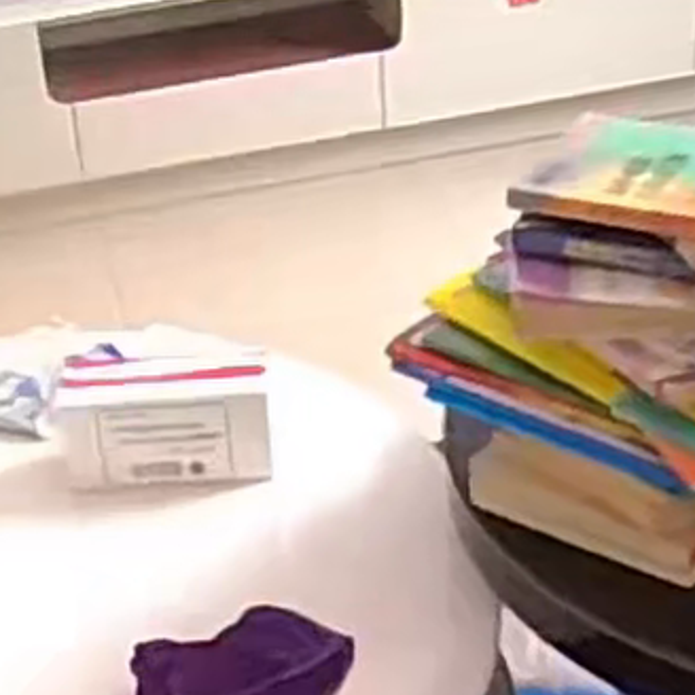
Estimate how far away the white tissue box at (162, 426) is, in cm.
123.0
